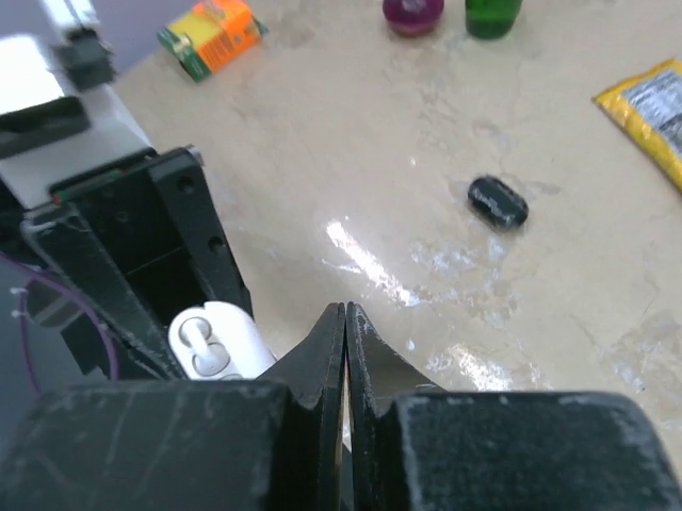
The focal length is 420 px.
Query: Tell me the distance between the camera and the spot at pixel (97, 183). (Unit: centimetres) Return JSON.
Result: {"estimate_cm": 18.2}
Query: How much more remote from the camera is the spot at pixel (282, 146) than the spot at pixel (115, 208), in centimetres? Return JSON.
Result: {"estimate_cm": 32.9}
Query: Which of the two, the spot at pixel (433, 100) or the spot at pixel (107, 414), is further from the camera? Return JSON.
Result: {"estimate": "spot at pixel (433, 100)"}
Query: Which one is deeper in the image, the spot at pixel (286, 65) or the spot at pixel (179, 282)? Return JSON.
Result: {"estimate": "spot at pixel (286, 65)"}
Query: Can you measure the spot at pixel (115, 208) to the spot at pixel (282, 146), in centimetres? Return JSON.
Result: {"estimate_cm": 35.1}
